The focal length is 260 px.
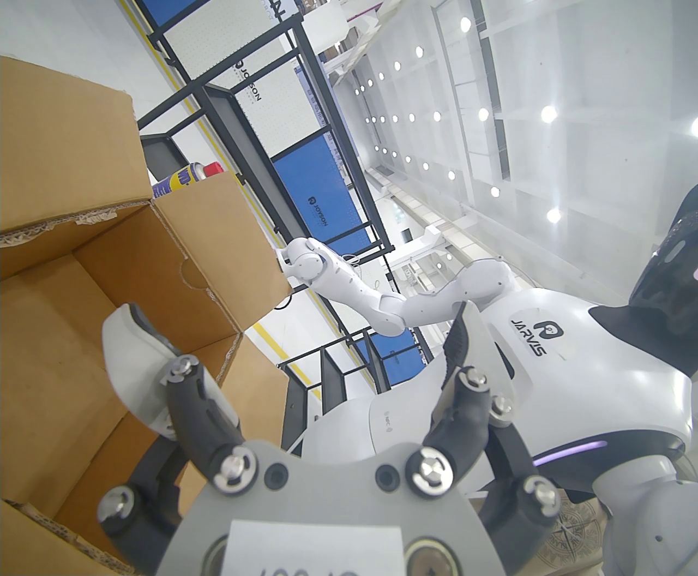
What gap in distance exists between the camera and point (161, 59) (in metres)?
2.124

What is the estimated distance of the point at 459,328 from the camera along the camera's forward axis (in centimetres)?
10.9

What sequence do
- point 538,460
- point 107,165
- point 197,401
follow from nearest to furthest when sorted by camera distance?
point 197,401 → point 107,165 → point 538,460

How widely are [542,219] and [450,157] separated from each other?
101.66 inches

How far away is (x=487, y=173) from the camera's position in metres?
5.463

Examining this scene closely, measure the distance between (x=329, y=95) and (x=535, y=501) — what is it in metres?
0.954

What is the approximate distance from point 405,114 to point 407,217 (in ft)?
8.846

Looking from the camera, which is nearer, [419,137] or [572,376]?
[572,376]

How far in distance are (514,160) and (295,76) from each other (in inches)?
179.80

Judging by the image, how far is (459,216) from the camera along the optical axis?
644.9 cm

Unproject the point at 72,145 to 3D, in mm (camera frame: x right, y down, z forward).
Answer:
(-227, -127, 207)

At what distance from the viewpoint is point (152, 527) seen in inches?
2.40

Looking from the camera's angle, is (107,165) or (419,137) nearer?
(107,165)

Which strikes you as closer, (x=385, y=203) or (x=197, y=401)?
(x=197, y=401)

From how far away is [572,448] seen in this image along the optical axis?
285 mm

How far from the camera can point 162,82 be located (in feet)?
6.500

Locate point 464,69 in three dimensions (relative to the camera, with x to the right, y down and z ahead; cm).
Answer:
(247.3, -421.4, 467.2)

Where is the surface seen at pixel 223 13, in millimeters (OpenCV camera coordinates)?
(-940, -2376, 2033)

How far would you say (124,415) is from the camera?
333 mm

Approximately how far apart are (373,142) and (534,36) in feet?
14.510

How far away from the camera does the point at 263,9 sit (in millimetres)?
2053

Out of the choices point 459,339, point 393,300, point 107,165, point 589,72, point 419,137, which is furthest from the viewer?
point 419,137

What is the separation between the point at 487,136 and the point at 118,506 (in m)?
6.590
